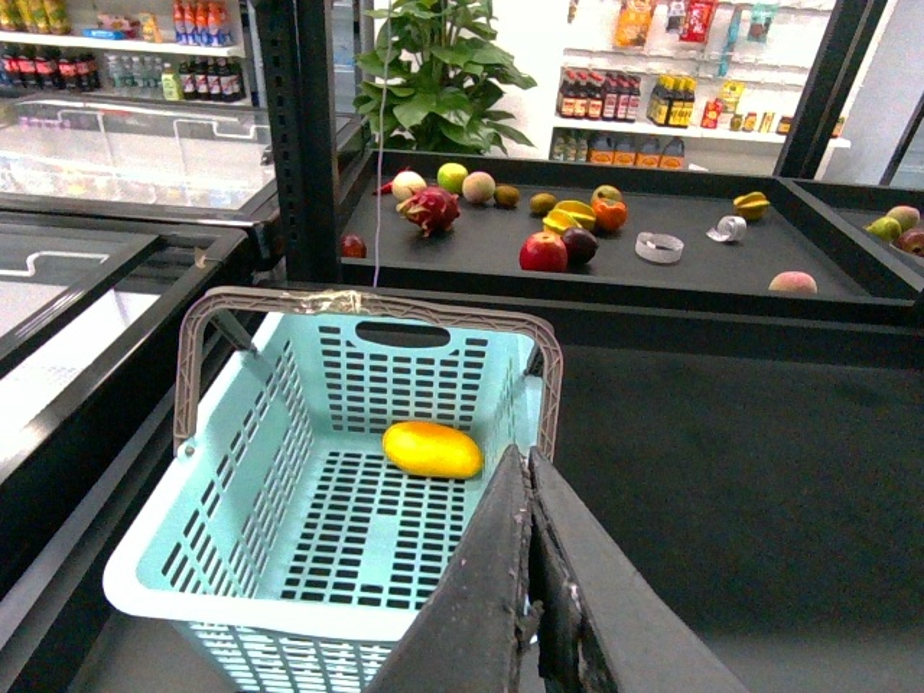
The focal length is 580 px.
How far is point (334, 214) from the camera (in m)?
0.935
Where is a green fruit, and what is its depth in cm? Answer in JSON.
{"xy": [887, 227], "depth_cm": 143.0}
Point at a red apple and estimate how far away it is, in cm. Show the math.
Pixel: (543, 253)
Edge pixels: (520, 251), (566, 251)
Apparent size = 566 - 520 = 46 px
Actual size ~ 9.2 cm
Depth = focal length * actual size / apparent size = 580 * 9.2 / 46 = 116.0 cm
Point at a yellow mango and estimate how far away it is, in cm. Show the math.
Pixel: (422, 448)
Edge pixels: (382, 445), (481, 453)
Apparent size = sqrt((481 - 382)**2 + (453 - 445)**2) = 99 px
Actual size ~ 11.8 cm
Depth = focal length * actual size / apparent size = 580 * 11.8 / 99 = 69.1 cm
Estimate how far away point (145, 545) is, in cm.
37.8
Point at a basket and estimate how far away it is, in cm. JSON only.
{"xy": [283, 545], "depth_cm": 59.8}
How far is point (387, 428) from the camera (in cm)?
72.7
